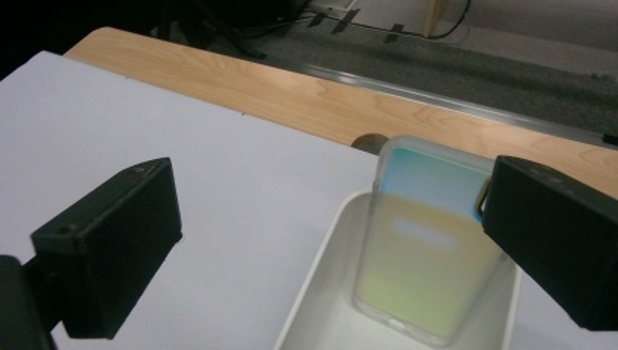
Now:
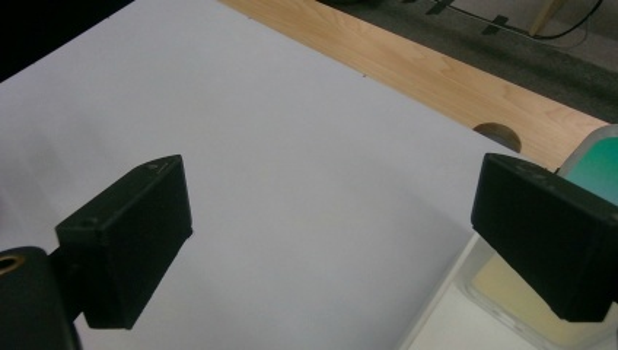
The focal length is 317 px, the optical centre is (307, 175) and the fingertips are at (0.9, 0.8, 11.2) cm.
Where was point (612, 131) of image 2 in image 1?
[402, 143]
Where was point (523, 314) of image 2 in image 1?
[409, 315]
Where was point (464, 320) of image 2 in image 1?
[358, 335]
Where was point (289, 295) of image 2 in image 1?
out of view
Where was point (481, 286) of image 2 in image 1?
[369, 299]
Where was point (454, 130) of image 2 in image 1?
[330, 149]
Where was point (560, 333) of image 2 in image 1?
[441, 325]
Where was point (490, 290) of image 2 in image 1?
[378, 301]
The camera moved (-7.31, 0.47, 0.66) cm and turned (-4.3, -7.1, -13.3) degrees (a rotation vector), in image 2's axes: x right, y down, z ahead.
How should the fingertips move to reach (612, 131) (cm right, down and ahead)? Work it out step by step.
In image 1: (402, 143)
Lens distortion: small
Without the rotation = (402, 143) rotated by (4.3, 7.1, 13.3) degrees = (455, 146)
Disparity in x = 455 − 612 = -157 px
Pixels from centre = 455 − 307 = 148 px
Depth = (focal length × move right − pixels from centre × move ahead) ÷ disparity = (317 × (-7.31) − 148 × 0.66) ÷ (-157) = (-2317.27 − 97.68) ÷ (-157) = -2414.95 ÷ (-157) = 15.4 cm
Right of the camera = (x − centre x) × depth ÷ focal length = (612 − 307) × 15.4 ÷ 317 = 14.8 cm
Down from the camera = (y − centre y) × depth ÷ focal length = (131 − 175) × 15.4 ÷ 317 = -2.1 cm
Offset = (right, down, depth) − fingertips = (14.8, -2.1, 15.4) − (0.9, 0.8, 11.2) = (13.9, -2.9, 4.2) cm
Between the fingers? no
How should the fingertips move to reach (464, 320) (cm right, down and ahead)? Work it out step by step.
In image 1: (358, 335)
Lens distortion: small
Without the rotation = (358, 335) rotated by (4.3, 7.1, 13.3) degrees = (361, 321)
Disparity in x = 361 − 464 = -103 px
Pixels from centre = 361 − 307 = 54 px
Depth = (focal length × move right − pixels from centre × move ahead) ÷ disparity = (317 × (-7.31) − 54 × 0.66) ÷ (-103) = (-2317.27 − 35.64) ÷ (-103) = -2352.91 ÷ (-103) = 22.8 cm
Right of the camera = (x − centre x) × depth ÷ focal length = (464 − 307) × 22.8 ÷ 317 = 11.3 cm
Down from the camera = (y − centre y) × depth ÷ focal length = (320 − 175) × 22.8 ÷ 317 = 10.4 cm
Offset = (right, down, depth) − fingertips = (11.3, 10.4, 22.8) − (0.9, 0.8, 11.2) = (10.4, 9.6, 11.6) cm
Between the fingers? no
